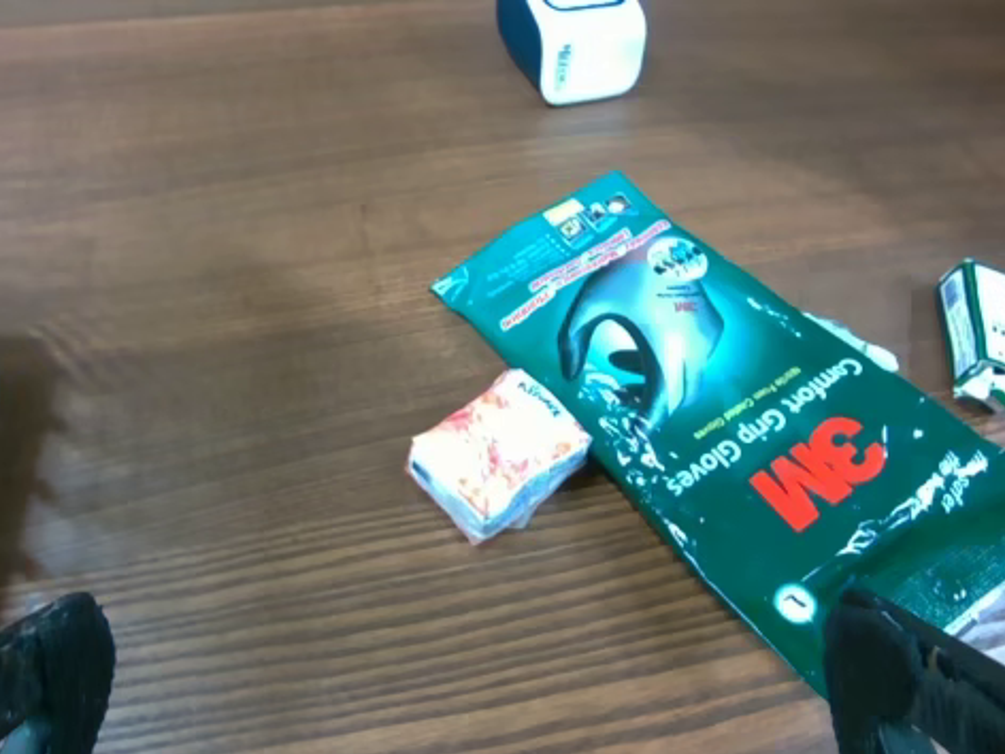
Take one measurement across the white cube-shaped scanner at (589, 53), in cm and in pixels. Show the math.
Actual span ~ 10.6 cm
Endpoints: (509, 53), (644, 53)
Span in pixels = 644 - 509 = 135 px
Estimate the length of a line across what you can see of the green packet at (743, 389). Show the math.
Actual span ~ 29.5 cm
Endpoints: (553, 207), (976, 612)
Span in pixels = sqrt((976 - 553)**2 + (612 - 207)**2) = 586 px
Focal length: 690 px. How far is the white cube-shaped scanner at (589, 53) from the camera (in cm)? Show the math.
Distance from the camera = focal length * actual span / span in pixels = 690 * 10.6 / 135 = 54.2 cm
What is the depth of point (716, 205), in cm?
47.8
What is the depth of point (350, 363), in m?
0.375
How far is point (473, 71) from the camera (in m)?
0.565
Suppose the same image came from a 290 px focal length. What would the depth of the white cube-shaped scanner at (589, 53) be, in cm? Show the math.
Distance from the camera = focal length * actual span / span in pixels = 290 * 10.6 / 135 = 22.8 cm
